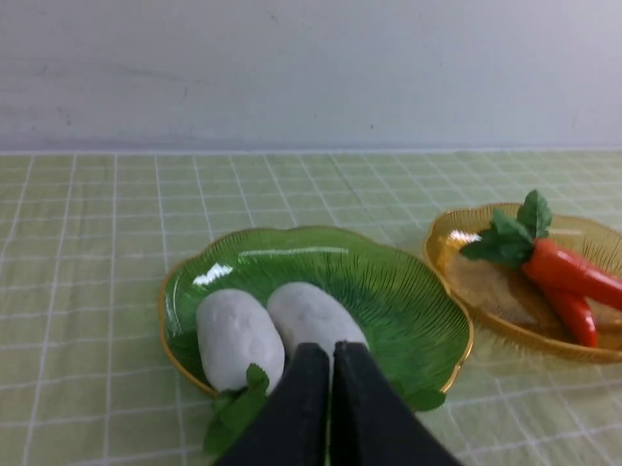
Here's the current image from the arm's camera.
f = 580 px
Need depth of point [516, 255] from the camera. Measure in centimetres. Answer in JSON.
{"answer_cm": 52.2}

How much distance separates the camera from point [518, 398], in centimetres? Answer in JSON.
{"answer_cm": 45.3}

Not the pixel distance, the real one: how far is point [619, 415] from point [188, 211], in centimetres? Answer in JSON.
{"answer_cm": 45.6}

